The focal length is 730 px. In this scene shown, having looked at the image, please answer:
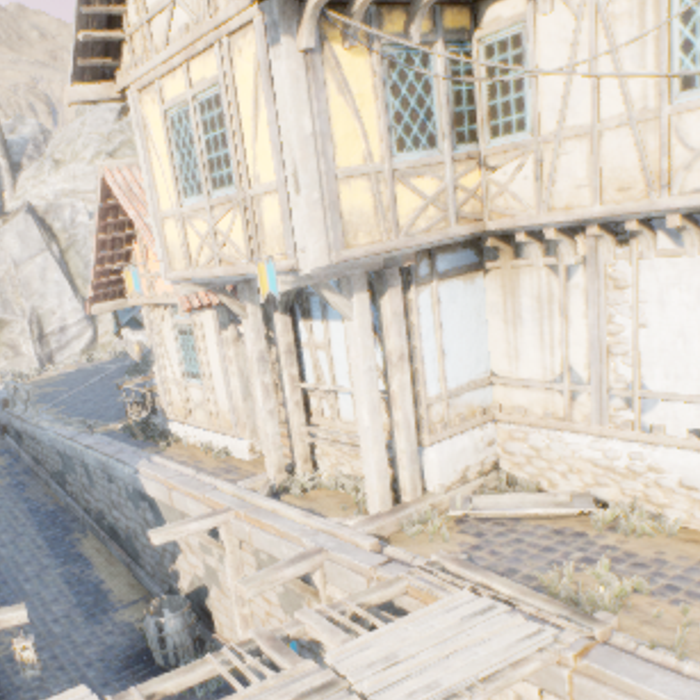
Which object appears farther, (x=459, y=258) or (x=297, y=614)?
(x=459, y=258)

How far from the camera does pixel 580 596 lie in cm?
831

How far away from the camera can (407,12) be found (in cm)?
987

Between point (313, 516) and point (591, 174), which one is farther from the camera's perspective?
point (313, 516)

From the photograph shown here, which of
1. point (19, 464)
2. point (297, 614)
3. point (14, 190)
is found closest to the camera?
point (297, 614)

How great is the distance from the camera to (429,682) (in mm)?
6717

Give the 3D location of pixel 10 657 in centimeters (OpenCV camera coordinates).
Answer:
(-706, 642, 1362)

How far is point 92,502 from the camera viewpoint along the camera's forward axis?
1810 centimetres

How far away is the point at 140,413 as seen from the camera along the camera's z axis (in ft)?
63.7

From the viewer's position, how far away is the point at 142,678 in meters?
12.9

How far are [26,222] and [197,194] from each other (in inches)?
1676

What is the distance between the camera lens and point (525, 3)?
32.8 ft

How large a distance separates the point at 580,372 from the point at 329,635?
215 inches

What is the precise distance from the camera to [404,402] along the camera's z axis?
1100 centimetres

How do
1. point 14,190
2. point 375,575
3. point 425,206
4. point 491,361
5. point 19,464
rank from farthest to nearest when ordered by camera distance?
point 14,190
point 19,464
point 491,361
point 425,206
point 375,575

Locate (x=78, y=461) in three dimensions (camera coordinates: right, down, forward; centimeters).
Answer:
(-717, 295, 1818)

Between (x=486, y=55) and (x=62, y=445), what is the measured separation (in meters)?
13.9

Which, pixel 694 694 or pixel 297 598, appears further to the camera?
pixel 297 598

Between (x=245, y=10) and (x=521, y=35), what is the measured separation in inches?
137

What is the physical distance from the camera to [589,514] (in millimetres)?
10780

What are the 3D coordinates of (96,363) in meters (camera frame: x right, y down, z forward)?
(-11.49, 0.63, 31.80)

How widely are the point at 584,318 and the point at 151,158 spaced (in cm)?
682

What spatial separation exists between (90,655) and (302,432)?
255 inches
